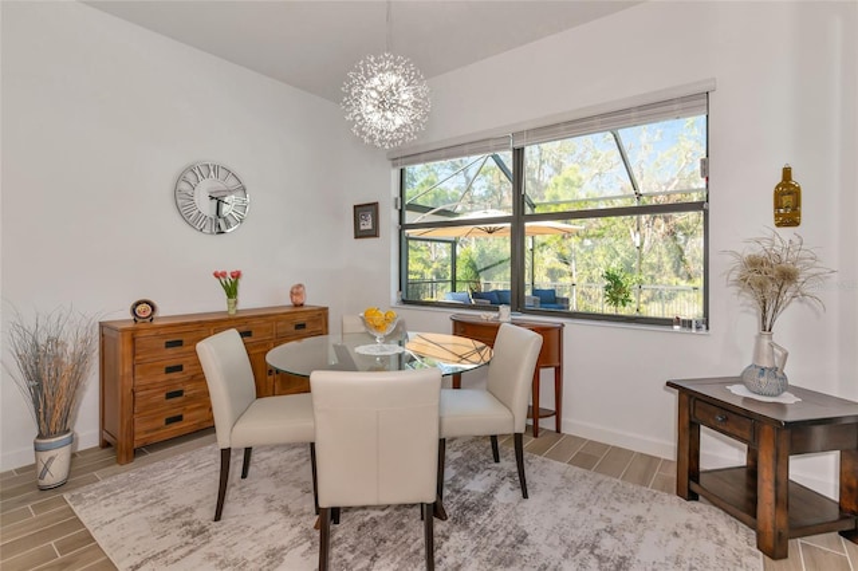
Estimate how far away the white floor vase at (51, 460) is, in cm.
227.5
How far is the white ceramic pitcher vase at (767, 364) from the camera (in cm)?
197.7
